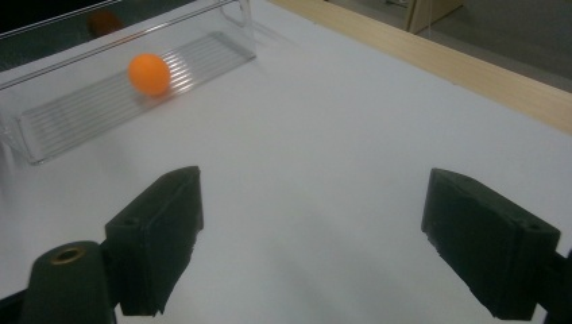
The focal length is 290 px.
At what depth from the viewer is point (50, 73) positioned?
0.751 feet

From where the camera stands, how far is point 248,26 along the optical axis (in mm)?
317

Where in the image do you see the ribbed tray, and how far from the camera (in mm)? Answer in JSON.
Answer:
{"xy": [101, 101], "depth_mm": 310}

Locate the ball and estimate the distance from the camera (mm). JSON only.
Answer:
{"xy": [149, 74], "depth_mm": 282}

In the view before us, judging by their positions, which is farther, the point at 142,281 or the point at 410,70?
the point at 410,70

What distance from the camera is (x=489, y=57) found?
1.444m

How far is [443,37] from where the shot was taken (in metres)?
1.578

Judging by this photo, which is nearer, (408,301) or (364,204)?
(408,301)

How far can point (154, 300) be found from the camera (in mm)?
65

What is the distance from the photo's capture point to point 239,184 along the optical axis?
23.5 cm

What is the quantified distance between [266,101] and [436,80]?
17.9 centimetres

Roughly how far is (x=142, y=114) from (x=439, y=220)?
291 millimetres

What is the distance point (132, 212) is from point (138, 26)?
0.340 m

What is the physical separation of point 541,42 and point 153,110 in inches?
76.70

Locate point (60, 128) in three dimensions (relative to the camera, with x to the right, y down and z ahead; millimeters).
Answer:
(-222, -32, 287)

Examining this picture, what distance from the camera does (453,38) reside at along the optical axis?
1.560 metres

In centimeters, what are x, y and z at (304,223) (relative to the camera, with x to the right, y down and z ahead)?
(1.3, 4.4, 21.0)

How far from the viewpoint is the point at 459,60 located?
0.361 meters

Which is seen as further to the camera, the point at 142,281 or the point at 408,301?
the point at 408,301
